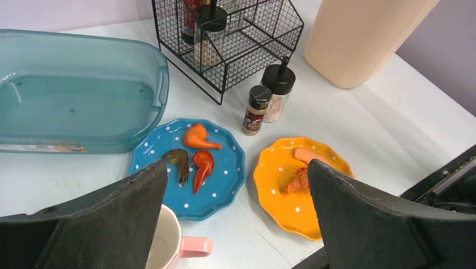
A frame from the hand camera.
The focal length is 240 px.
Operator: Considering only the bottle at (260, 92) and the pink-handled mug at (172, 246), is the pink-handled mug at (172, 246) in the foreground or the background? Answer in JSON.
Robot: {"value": "the foreground"}
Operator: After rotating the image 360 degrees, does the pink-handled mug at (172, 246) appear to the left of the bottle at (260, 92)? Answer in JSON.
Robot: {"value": "yes"}
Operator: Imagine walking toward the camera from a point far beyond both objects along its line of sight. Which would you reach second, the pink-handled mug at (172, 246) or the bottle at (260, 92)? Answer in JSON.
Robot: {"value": "the pink-handled mug"}
